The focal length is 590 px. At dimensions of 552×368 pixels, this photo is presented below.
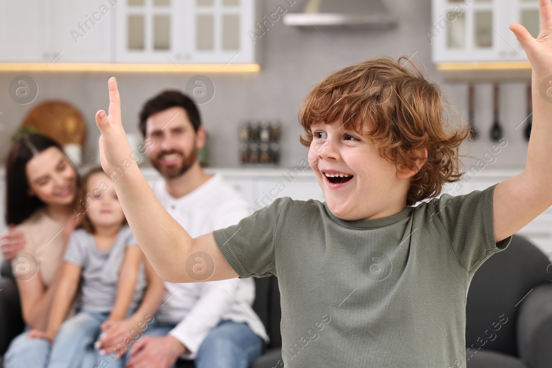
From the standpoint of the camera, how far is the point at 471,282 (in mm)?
1792

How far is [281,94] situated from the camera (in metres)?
3.78

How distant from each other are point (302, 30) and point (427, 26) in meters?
0.77

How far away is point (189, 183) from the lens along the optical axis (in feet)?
6.16

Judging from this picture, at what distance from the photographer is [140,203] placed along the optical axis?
708 millimetres

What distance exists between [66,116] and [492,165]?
2697mm

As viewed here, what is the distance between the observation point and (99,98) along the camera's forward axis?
3.87 meters

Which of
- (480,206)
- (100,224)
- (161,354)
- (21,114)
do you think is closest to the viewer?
(480,206)

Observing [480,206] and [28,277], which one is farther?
[28,277]

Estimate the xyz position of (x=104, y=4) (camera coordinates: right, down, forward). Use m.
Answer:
(-0.99, -1.04, 3.44)

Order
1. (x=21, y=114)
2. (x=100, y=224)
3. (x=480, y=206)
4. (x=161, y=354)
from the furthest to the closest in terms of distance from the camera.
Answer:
(x=21, y=114)
(x=100, y=224)
(x=161, y=354)
(x=480, y=206)

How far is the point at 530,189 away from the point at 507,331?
1184 mm

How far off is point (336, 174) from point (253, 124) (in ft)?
9.74

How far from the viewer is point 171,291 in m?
1.75

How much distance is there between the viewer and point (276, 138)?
368 cm

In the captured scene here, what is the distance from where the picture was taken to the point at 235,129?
3.81 meters

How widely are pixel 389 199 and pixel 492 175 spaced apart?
2509 mm

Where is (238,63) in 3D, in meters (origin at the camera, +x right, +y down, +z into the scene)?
(-0.22, -0.71, 3.50)

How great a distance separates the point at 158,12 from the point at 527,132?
2.32m

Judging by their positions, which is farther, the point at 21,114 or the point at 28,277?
the point at 21,114

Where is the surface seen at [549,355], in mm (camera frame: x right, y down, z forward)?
(673, 422, 1448)

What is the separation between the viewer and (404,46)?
3641 millimetres

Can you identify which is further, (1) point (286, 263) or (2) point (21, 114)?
(2) point (21, 114)
